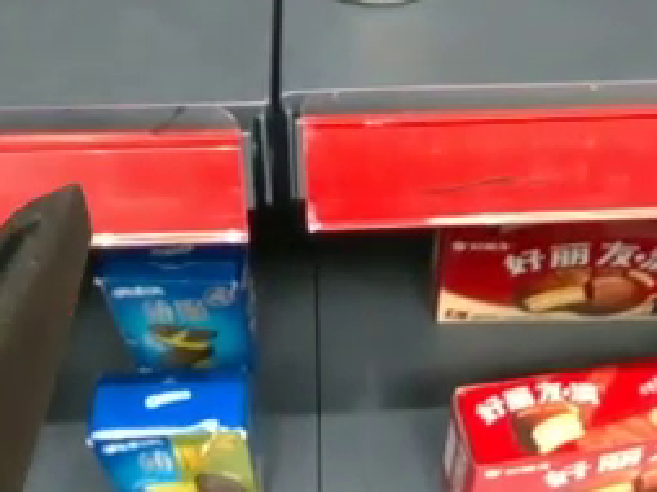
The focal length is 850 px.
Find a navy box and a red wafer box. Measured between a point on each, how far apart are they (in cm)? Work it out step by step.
Navy box: at (174, 286), depth ≈ 59.7 cm
Red wafer box: at (606, 438), depth ≈ 54.2 cm
Offset across the image ≈ 30.4 cm
Depth offset = 59.7 - 54.2 = 5.5 cm
Total distance = sqrt(offset across the image^2 + depth offset^2) = sqrt(30.4^2 + 5.5^2) = 30.9 cm
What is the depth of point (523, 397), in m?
0.559
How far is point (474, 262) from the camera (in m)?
0.674
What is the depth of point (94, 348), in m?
0.703
